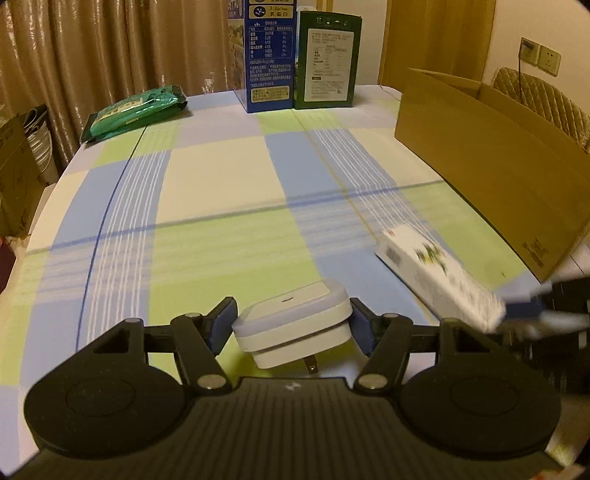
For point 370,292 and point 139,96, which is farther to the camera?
point 139,96

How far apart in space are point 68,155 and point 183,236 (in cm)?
141.3

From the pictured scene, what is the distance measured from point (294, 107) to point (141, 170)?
0.987 ft

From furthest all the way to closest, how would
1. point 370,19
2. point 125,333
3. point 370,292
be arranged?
point 370,19 → point 370,292 → point 125,333

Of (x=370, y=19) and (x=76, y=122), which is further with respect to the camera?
(x=76, y=122)

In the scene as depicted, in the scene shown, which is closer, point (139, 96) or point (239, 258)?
point (239, 258)

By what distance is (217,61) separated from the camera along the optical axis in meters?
1.115

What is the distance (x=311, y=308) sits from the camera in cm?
11.6

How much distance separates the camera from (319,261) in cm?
23.6

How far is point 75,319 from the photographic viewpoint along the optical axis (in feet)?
0.572

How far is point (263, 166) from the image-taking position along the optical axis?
0.339 metres

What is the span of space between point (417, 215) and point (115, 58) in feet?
4.643

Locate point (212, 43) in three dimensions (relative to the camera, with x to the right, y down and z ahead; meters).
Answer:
(-0.382, -0.919, 1.043)

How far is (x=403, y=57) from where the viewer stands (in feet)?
2.004

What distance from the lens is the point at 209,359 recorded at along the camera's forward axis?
2.73 inches

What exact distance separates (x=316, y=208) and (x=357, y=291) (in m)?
0.106

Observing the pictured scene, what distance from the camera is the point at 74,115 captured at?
96.7 cm

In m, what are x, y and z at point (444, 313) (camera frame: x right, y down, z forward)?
(0.116, 0.059, 0.182)

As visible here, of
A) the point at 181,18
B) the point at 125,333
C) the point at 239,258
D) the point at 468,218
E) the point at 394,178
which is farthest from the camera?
the point at 181,18

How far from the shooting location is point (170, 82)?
1087mm

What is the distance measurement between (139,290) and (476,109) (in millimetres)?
397

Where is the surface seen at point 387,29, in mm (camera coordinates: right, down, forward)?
(250, -546, 544)

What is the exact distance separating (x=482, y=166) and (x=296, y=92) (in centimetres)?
34.4
